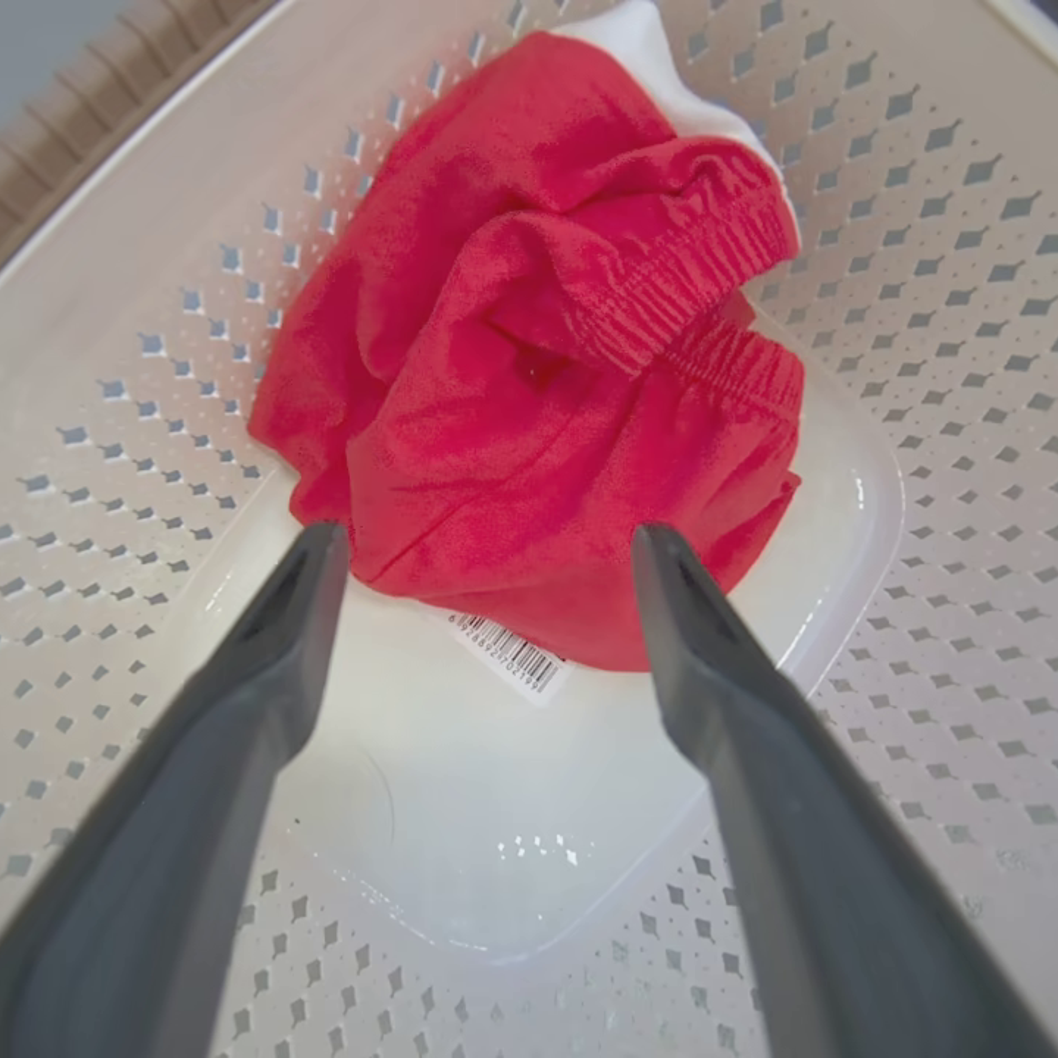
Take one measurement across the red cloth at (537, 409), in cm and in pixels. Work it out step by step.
Actual size: about 12.4 cm
Opposite edges: (417, 597), (712, 138)
Apparent size = sqrt((712 - 417)^2 + (597 - 138)^2) = 546 px
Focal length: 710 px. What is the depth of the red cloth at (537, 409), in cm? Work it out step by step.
Depth = focal length * actual size / apparent size = 710 * 12.4 / 546 = 16.1 cm
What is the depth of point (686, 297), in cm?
14.4
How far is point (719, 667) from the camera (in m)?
0.08
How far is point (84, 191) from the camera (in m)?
0.11
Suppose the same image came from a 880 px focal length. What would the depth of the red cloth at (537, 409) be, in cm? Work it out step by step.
Depth = focal length * actual size / apparent size = 880 * 12.4 / 546 = 20.0 cm
